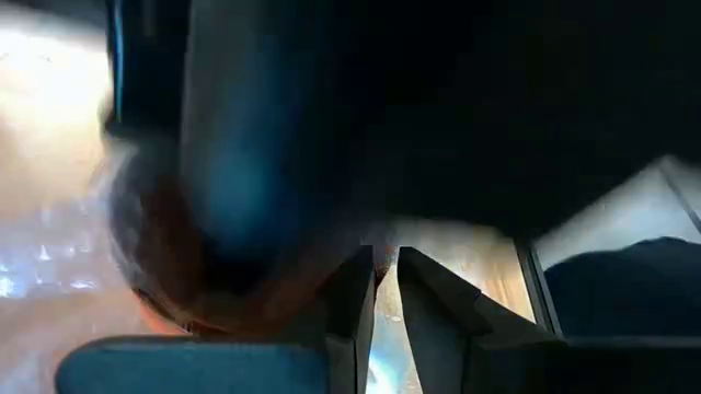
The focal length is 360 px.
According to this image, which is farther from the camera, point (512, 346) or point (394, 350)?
point (394, 350)

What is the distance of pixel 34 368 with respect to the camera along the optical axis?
16.7 cm

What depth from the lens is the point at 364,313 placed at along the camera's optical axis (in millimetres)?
71

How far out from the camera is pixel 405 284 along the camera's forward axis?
95 millimetres

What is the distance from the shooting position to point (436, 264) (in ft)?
0.296

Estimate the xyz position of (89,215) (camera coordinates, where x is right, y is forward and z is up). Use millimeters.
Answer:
(-164, 217, -9)

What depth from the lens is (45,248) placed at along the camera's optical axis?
0.198 meters

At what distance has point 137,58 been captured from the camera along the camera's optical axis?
101 mm

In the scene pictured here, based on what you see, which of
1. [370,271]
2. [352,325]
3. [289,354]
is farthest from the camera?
[370,271]

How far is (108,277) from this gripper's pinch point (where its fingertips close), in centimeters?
17.7

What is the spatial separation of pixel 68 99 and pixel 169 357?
31.3cm

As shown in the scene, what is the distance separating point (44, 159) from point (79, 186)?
3.1 centimetres

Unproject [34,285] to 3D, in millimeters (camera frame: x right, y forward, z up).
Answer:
(-170, 187, -45)

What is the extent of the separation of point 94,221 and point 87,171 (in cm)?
4.1

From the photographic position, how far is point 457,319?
0.209 feet

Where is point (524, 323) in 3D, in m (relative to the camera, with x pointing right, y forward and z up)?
(0.030, 0.063, -0.022)

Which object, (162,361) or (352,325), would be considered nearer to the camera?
(162,361)

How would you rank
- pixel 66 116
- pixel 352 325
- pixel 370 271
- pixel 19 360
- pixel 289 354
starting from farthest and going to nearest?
pixel 66 116, pixel 19 360, pixel 370 271, pixel 352 325, pixel 289 354

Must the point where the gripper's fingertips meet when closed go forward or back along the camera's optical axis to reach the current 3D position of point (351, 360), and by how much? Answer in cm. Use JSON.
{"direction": "back", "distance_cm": 5.8}

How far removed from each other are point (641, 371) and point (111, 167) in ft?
0.938

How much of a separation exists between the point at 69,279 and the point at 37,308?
0.018 m

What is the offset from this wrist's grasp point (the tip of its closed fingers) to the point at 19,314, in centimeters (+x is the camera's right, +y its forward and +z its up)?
(-17.9, 6.8, -3.9)

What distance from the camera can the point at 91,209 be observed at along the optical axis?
0.219 m

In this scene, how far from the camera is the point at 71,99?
263 mm

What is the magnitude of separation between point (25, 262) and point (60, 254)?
15mm

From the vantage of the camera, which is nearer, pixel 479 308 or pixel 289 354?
pixel 289 354

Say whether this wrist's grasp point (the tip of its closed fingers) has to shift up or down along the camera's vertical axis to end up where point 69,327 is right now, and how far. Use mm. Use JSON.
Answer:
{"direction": "down", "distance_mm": 47}
